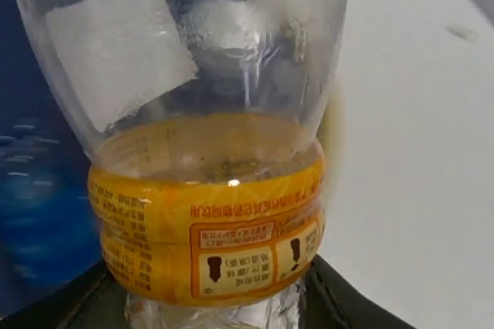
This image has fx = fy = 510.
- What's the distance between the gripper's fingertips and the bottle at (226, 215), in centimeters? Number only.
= 5.2
